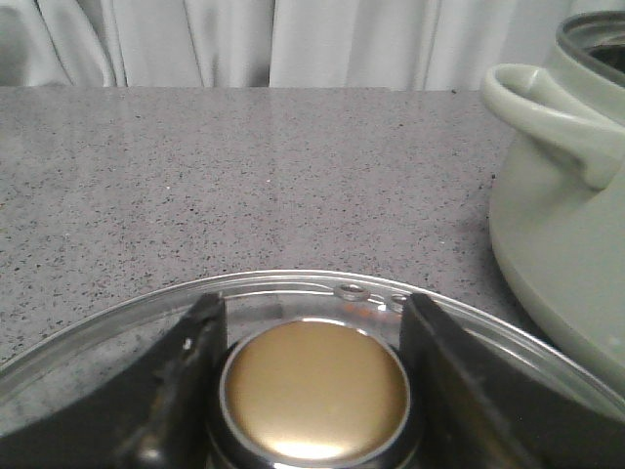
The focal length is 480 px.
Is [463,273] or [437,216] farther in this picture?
[437,216]

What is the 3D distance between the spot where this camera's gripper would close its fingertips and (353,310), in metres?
0.10

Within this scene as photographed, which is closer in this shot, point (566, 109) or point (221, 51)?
point (566, 109)

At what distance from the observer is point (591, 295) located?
7.57 inches

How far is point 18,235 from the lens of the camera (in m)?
0.29

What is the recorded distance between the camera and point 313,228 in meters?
0.32

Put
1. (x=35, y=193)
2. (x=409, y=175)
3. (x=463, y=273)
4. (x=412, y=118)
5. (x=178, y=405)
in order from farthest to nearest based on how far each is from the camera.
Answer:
(x=412, y=118) → (x=409, y=175) → (x=35, y=193) → (x=463, y=273) → (x=178, y=405)

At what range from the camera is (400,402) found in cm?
8.5

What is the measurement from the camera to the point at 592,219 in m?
0.19

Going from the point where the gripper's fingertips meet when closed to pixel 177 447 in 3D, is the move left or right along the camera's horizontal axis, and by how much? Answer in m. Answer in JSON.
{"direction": "left", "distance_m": 0.021}

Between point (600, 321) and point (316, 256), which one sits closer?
point (600, 321)

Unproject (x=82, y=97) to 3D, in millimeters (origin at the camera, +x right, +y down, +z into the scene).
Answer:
(-225, -115, 474)

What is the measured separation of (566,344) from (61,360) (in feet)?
0.68

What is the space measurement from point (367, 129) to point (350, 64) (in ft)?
0.36

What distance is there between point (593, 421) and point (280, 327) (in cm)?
5.7

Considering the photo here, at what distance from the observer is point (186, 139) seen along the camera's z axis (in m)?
0.42

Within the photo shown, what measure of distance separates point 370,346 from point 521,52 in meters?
0.54

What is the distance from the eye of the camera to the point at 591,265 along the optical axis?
0.628ft

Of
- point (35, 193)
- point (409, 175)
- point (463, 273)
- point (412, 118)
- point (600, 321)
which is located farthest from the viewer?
point (412, 118)

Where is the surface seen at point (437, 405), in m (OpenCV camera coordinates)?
(0.023, 0.035, 0.089)

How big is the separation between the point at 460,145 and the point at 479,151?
0.02m

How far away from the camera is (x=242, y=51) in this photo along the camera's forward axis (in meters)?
0.51

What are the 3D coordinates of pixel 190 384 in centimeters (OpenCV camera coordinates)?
(-2.1, 2.9, 8.4)

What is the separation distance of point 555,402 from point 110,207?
31.0 cm

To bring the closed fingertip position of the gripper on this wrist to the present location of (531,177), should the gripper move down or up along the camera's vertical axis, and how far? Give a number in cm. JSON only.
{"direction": "up", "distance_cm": 5.0}

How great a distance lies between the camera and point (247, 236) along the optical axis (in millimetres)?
309

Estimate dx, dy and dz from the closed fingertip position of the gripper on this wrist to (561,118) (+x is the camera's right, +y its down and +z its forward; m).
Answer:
(0.090, -0.068, 0.060)
